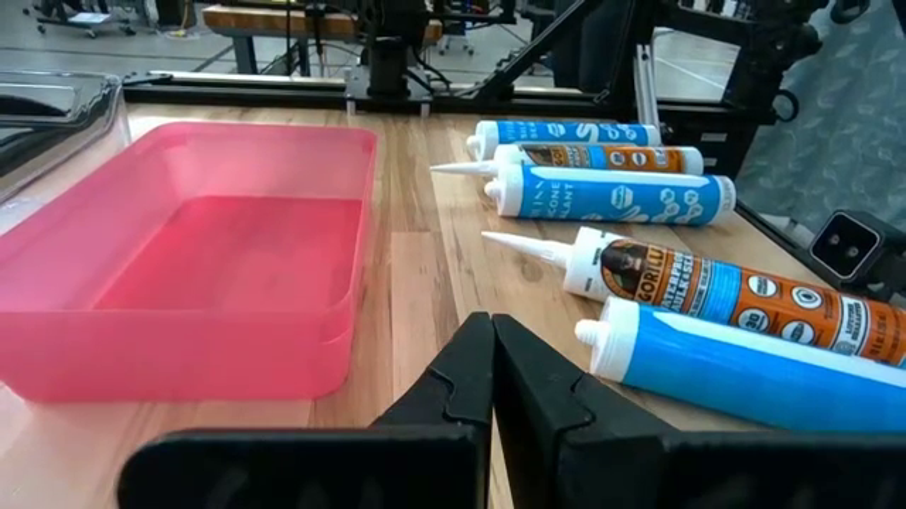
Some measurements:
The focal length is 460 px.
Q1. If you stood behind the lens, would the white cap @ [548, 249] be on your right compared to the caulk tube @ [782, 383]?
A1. No.

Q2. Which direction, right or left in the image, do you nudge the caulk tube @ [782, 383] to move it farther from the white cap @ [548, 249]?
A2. Right.

